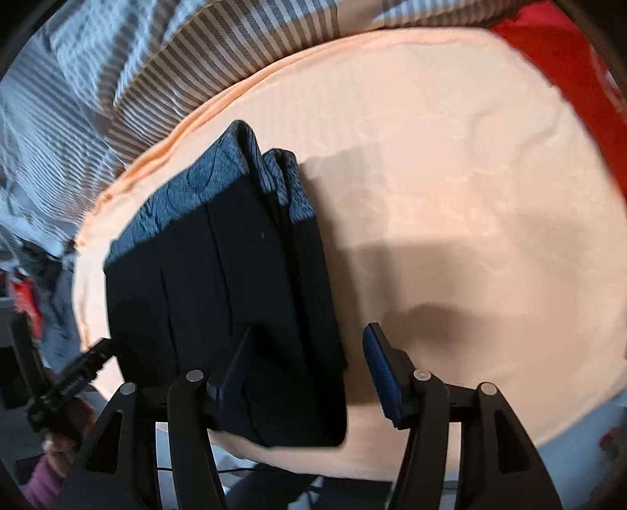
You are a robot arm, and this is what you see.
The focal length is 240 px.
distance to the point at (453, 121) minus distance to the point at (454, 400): 9.5 centimetres
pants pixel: (231, 283)
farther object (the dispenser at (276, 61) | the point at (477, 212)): not visible
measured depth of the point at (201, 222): 14.5 centimetres
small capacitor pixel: no small capacitor visible
